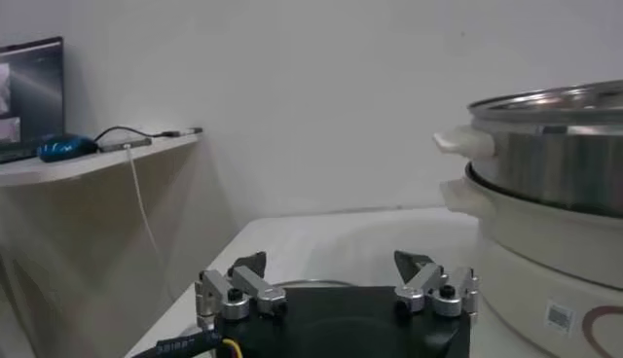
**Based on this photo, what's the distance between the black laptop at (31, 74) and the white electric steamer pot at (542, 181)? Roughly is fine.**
1.00 m.

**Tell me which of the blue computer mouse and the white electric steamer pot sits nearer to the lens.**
The white electric steamer pot.

